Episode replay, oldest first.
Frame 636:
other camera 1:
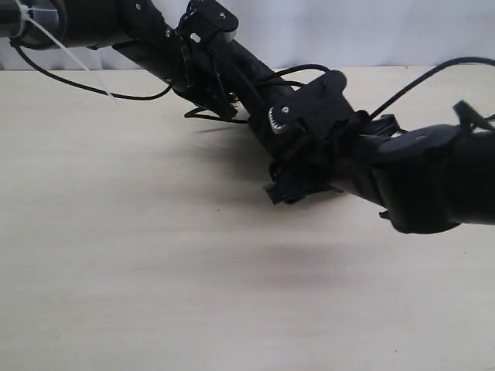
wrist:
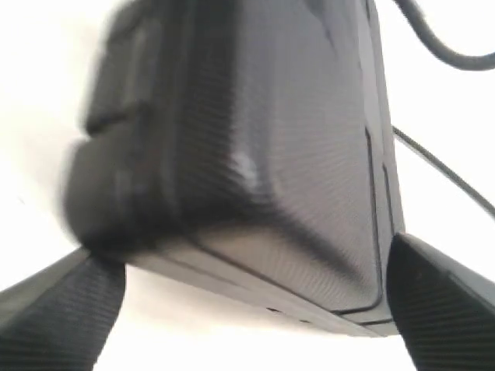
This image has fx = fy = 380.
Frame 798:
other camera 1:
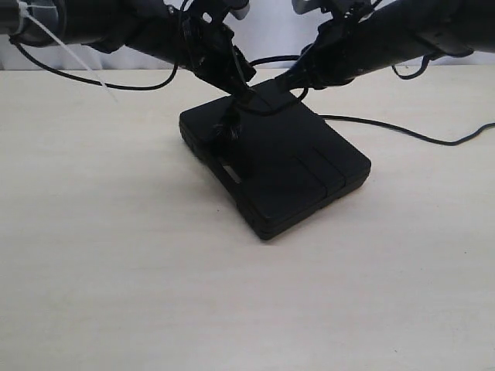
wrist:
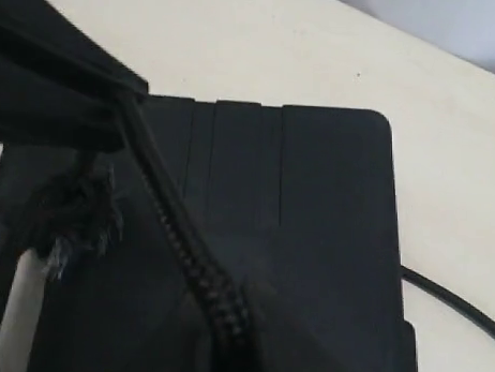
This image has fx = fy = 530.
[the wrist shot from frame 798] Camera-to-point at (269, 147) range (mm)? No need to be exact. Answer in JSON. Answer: {"estimate_mm": 286}
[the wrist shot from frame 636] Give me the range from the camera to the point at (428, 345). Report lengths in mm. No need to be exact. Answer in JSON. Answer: {"estimate_mm": 87}
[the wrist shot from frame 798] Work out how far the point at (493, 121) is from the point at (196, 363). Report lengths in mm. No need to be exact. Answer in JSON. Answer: {"estimate_mm": 363}
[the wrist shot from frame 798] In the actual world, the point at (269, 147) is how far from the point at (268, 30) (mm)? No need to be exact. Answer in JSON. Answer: {"estimate_mm": 161}
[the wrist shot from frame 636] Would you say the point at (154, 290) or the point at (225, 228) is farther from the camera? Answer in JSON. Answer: {"estimate": "point at (154, 290)"}
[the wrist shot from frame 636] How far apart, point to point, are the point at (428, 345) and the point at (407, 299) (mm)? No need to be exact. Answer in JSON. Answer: {"estimate_mm": 12}
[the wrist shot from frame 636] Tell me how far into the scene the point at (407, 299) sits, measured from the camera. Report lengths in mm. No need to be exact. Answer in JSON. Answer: {"estimate_mm": 96}
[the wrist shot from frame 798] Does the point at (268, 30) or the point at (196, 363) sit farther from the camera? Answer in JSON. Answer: {"estimate": "point at (268, 30)"}
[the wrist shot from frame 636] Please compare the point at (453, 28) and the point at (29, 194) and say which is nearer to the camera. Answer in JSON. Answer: {"estimate": "point at (29, 194)"}
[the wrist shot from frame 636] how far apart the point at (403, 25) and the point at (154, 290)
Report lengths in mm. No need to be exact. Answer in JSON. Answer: {"estimate_mm": 394}
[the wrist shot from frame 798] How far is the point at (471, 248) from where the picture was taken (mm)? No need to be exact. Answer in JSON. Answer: {"estimate_mm": 340}
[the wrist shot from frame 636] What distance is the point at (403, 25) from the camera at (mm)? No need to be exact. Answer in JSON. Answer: {"estimate_mm": 437}
